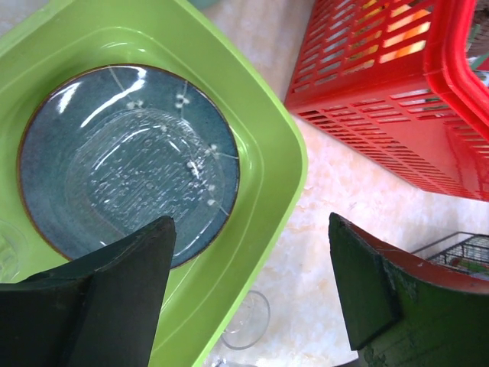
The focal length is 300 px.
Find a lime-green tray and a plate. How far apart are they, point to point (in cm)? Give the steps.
Lime-green tray: at (73, 36), depth ~ 25.6 cm
Plate: at (127, 147), depth ~ 29.8 cm
Offset across the image ~ 9.6 cm
Depth offset = 29.8 - 25.6 = 4.2 cm
Straight-line distance = sqrt(offset across the image**2 + depth offset**2) = sqrt(9.6**2 + 4.2**2) = 10.5 cm
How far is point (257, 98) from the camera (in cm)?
31.8
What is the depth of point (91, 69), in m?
0.269
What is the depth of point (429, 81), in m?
0.210
